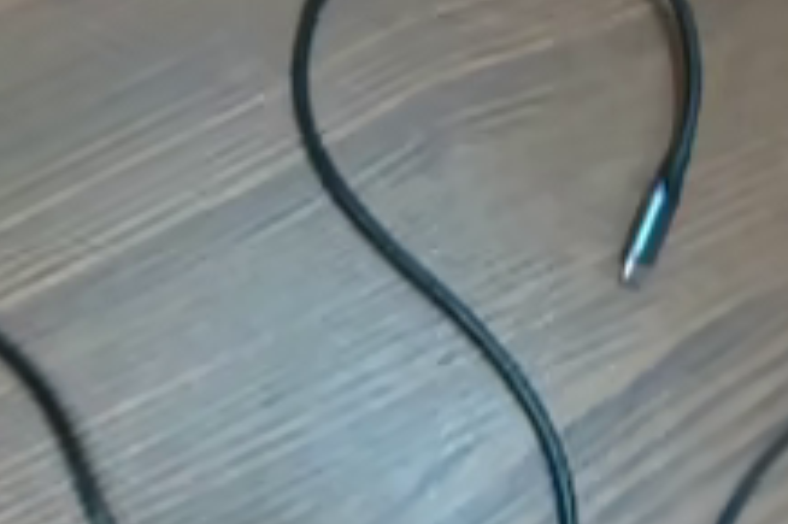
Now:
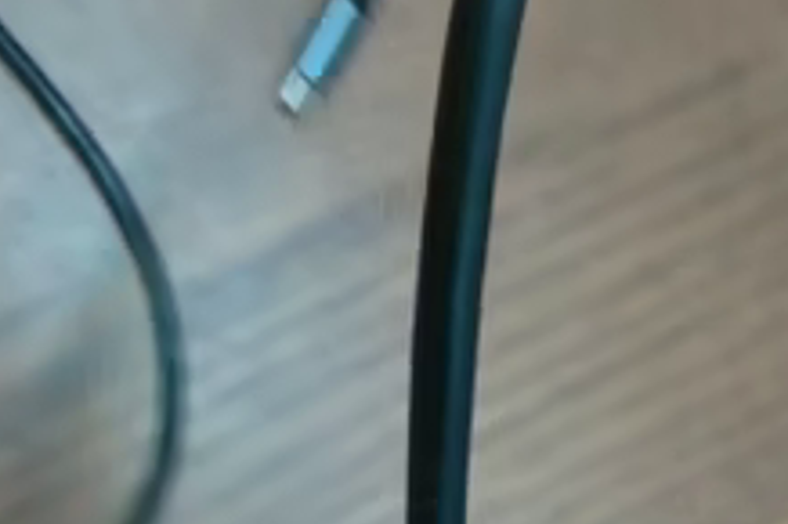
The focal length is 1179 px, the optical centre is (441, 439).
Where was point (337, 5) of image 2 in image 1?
[656, 196]
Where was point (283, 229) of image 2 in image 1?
[636, 372]
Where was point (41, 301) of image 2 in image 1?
[461, 453]
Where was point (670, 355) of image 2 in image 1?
out of view
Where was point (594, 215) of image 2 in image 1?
out of view
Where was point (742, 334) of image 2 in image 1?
out of view
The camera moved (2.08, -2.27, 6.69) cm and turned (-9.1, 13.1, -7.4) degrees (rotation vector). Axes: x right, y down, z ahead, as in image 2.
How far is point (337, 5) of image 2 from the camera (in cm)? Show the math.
Match in image 1: (656, 196)
Lens distortion: small
Corrected for the turn = (656, 196) rotated by (9.1, -13.1, 7.4) degrees = (430, 12)
Parallax in x = 430 - 337 = 93 px
Pixels from centre = 430 - 441 = -11 px
Depth = (focal length * move right - pixels from centre * move ahead) / parallax = (1179 * 2.08 - (-11) * 6.69) / 93 = (2452.32 - (-73.59)) / 93 = 2525.91 / 93 = 27.2 cm
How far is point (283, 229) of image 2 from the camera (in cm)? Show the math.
Match in image 1: (636, 372)
Lens distortion: small
Corrected for the turn = (636, 372) rotated by (9.1, -13.1, 7.4) degrees = (385, 191)
Parallax in x = 385 - 283 = 102 px
Pixels from centre = 385 - 441 = -56 px
Depth = (focal length * move right - pixels from centre * move ahead) / parallax = (1179 * 2.08 - (-56) * 6.69) / 102 = (2452.32 - (-374.64)) / 102 = 2826.96 / 102 = 27.7 cm
